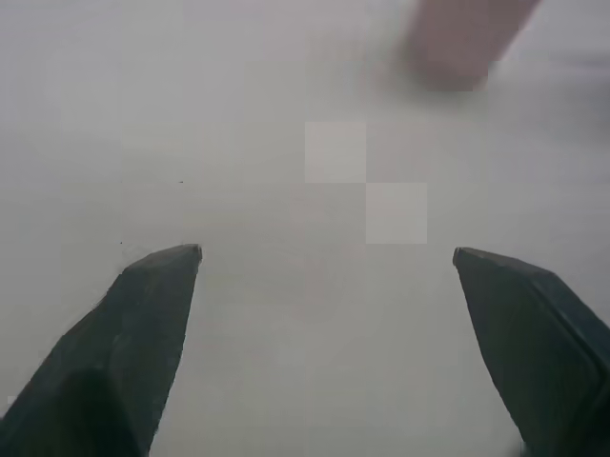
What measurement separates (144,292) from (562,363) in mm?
72

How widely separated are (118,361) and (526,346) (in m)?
0.071

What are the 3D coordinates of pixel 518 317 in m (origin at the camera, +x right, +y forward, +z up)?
(0.042, 0.072, -0.017)

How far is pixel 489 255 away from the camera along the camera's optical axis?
0.087 m

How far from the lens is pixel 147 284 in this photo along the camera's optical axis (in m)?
0.069

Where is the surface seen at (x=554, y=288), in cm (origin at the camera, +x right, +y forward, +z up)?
(4.6, 6.8, -1.1)

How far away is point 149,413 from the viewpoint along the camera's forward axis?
66 millimetres

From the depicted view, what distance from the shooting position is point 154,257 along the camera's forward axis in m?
0.081

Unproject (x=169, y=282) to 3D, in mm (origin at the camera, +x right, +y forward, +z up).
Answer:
(-28, 77, -11)

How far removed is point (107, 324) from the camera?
2.37 inches

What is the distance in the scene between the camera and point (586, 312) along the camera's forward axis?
2.49 inches

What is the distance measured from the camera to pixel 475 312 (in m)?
0.091

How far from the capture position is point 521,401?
71mm

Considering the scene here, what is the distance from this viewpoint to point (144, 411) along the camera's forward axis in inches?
2.54
